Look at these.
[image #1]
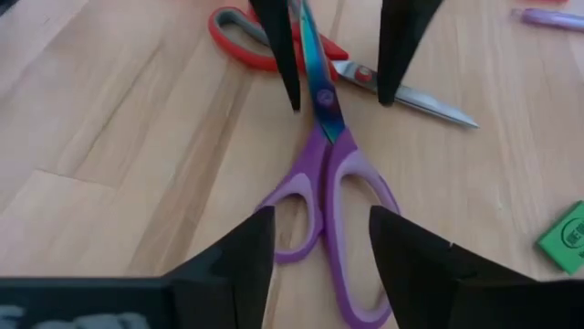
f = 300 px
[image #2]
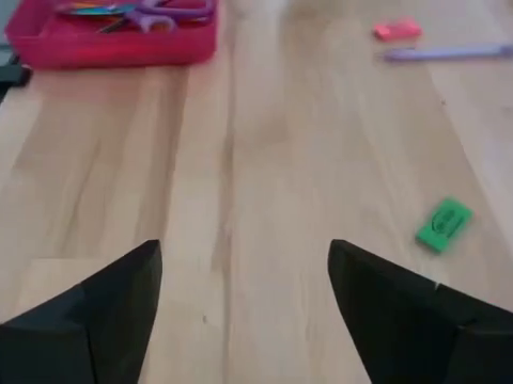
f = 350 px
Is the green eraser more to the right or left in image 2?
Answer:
right
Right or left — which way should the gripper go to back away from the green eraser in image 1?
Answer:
left
